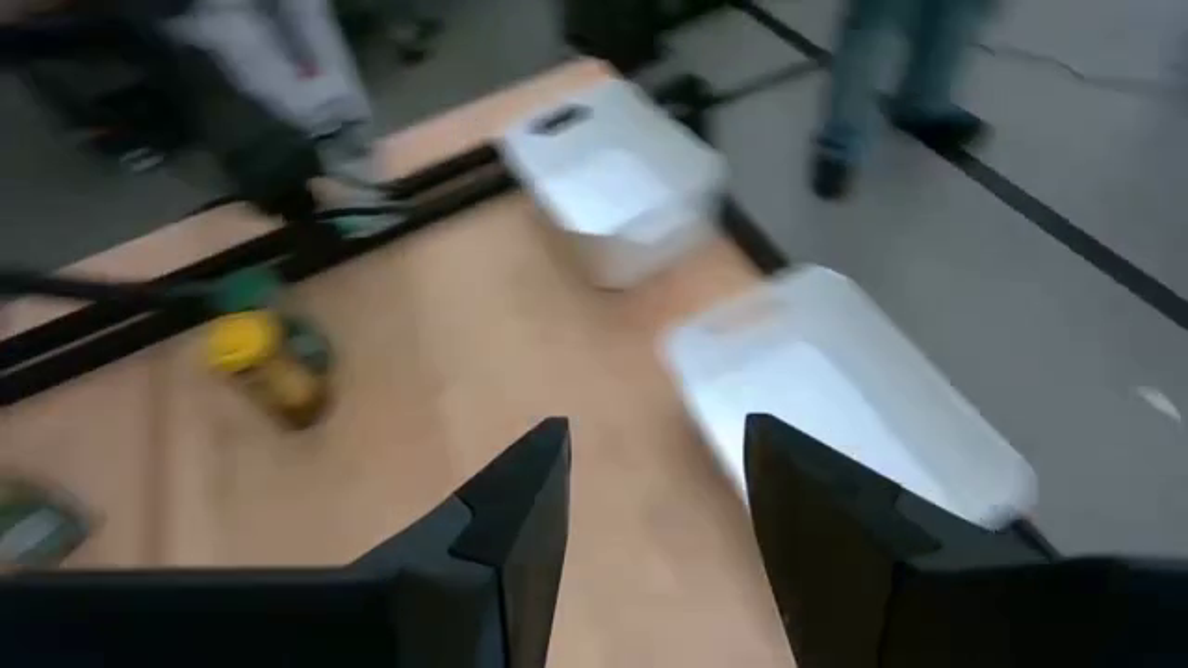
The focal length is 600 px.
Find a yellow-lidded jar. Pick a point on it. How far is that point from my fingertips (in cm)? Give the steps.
Where the fingertips would meet: at (653, 439), depth: about 10.9 cm
Yellow-lidded jar: at (249, 355), depth: about 43.5 cm
Forward = object depth - fingertip depth = 43.5 - 10.9 = 32.6 cm
Right of the fingertips: about -26.3 cm
Down from the fingertips: about -0.6 cm
Total distance = sqrt(forward^2 + right^2 + down^2) = sqrt(32.6^2 + (-26.3)^2 + (-0.6)^2) = 41.9 cm
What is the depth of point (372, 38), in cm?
271.1
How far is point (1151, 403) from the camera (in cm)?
123.2
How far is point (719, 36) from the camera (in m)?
2.282
